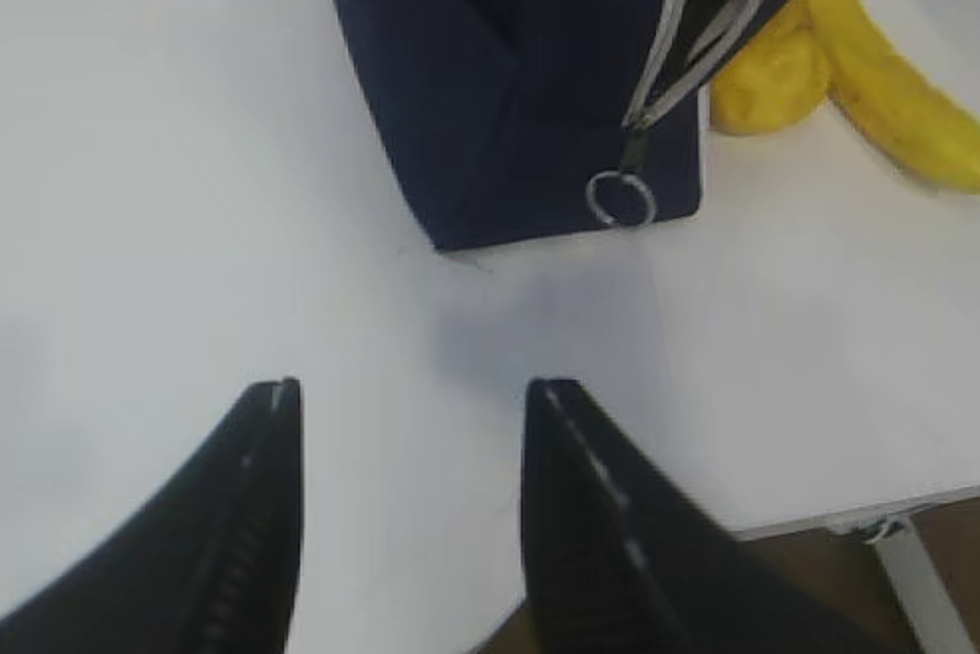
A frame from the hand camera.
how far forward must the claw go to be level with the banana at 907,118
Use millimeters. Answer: 368 mm or so.
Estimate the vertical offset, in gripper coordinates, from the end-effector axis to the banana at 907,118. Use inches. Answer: It's 2.5 in down.
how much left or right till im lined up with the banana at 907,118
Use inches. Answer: It's 9.7 in right.
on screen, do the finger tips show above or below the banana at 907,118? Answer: The finger tips appear below the banana at 907,118 in the image.
